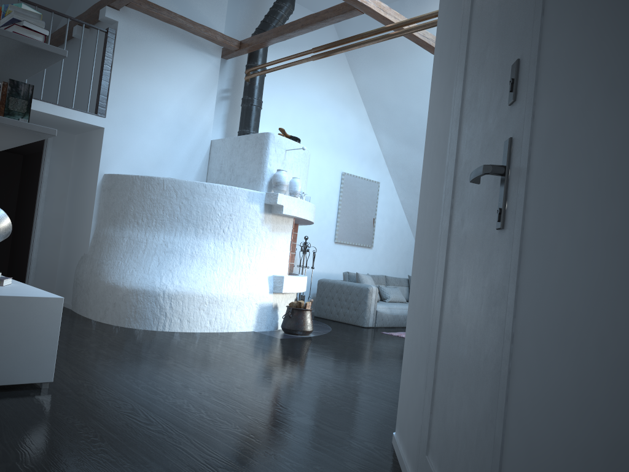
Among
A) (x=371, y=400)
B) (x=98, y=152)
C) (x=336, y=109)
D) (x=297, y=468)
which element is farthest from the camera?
(x=336, y=109)

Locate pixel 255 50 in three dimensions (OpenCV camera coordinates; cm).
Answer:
(-76, -240, 705)

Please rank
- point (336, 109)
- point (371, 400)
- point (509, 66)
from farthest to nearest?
point (336, 109)
point (371, 400)
point (509, 66)

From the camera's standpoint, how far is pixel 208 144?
23.5ft

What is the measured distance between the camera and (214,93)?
7.20m

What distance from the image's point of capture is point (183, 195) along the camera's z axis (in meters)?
5.93

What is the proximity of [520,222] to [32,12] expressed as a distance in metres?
2.94

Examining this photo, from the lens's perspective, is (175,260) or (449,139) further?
(175,260)

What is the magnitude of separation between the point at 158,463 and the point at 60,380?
1388 millimetres

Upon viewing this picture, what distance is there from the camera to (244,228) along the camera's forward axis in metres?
6.15

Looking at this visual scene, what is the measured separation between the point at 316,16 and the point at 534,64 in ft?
17.5

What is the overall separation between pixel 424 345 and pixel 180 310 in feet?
12.4

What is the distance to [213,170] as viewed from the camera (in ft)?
23.3

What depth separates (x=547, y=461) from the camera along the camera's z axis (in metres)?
0.89

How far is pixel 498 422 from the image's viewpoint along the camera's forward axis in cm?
115

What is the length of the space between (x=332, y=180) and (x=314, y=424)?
6.43m

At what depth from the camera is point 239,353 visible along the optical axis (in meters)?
4.71

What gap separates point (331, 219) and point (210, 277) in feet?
11.9

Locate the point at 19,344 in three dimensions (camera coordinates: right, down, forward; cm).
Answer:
(-157, 58, 290)

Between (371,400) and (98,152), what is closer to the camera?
(371,400)

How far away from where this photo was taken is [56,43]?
7644mm

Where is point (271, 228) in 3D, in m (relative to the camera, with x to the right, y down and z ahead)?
(-0.50, -0.09, 6.41)

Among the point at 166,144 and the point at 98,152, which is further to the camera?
the point at 166,144
